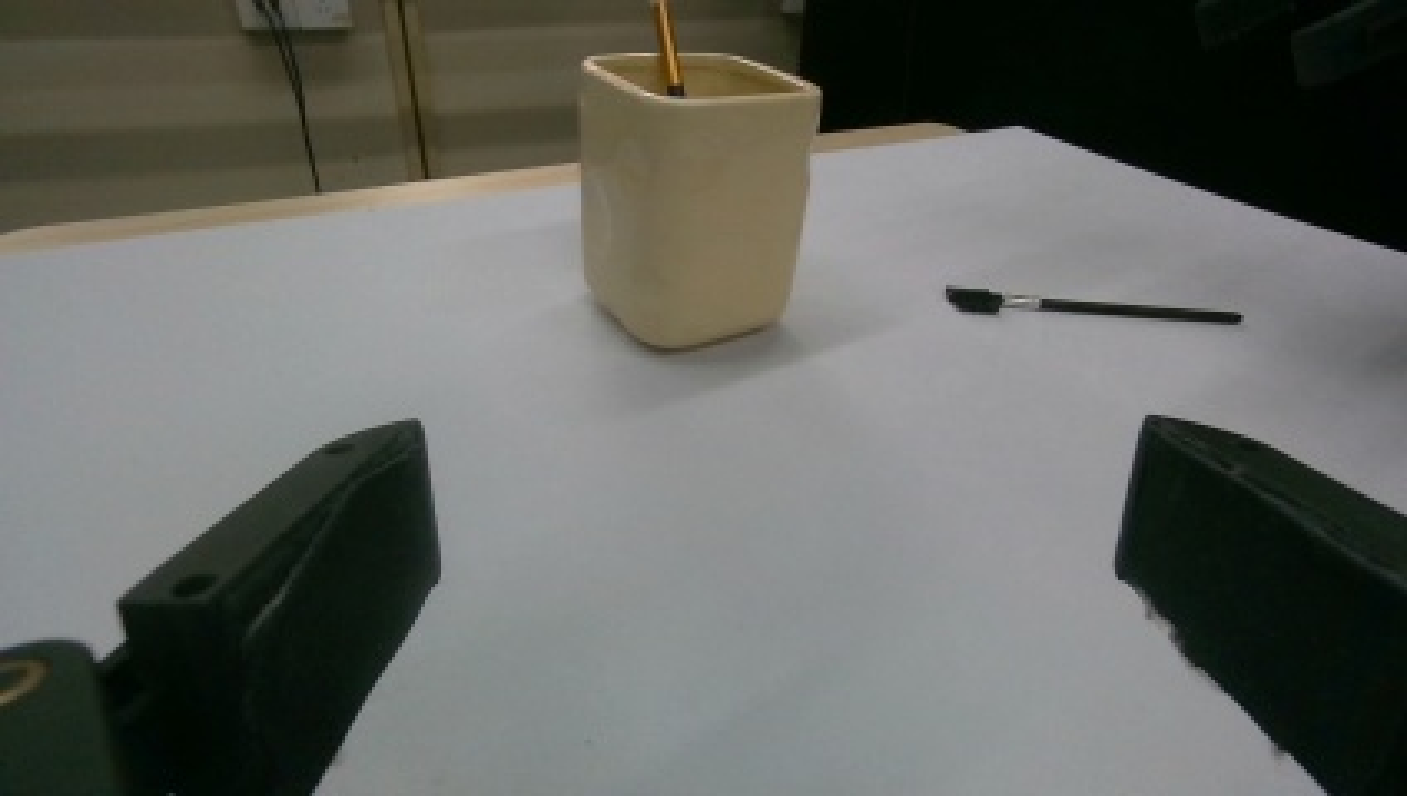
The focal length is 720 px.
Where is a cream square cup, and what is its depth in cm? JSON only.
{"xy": [695, 160], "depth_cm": 26.7}
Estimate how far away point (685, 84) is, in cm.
33.2
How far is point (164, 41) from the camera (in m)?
1.124
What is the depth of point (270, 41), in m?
1.199
